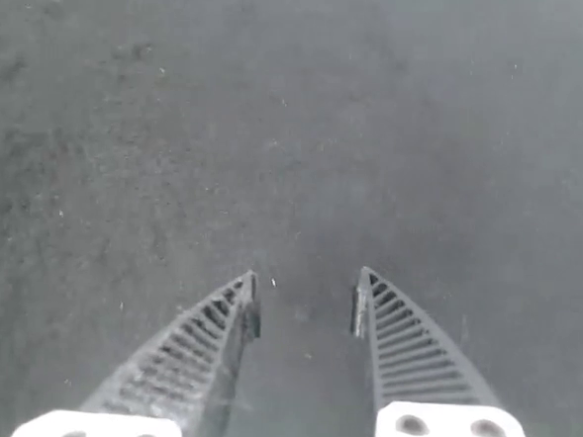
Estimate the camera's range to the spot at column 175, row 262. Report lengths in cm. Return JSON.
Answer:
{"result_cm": 18.4}
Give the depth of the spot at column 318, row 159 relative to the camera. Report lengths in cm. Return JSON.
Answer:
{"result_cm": 20.9}
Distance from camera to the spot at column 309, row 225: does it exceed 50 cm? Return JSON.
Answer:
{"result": false}
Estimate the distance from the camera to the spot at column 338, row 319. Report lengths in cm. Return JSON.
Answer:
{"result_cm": 18.4}
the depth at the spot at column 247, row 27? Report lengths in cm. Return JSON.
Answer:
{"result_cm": 22.8}
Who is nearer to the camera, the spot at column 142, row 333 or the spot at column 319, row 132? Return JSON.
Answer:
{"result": "spot at column 142, row 333"}
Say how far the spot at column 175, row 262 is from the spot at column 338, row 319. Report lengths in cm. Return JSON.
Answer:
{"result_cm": 7.0}
